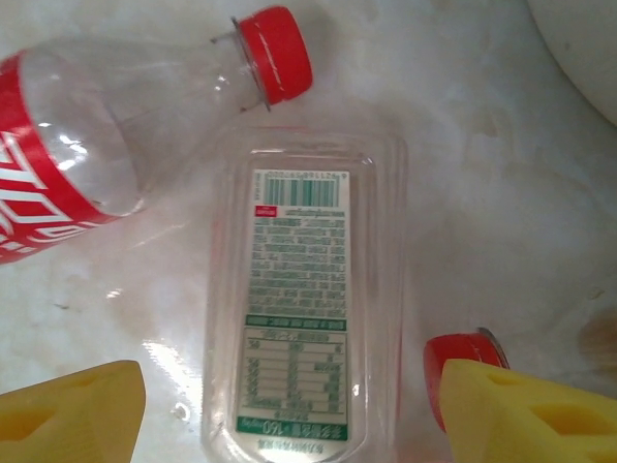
Working left-to-right across the frame, which of the red cap near x=272, y=35 and the pink-labelled bottle near x=79, y=126 gets handled last, the red cap near x=272, y=35 or the pink-labelled bottle near x=79, y=126?
the red cap
Of the two ends of the x-interval covering the red cap near x=272, y=35 and the pink-labelled bottle near x=79, y=126, which, right or left, is set by the red cap near x=272, y=35?
right
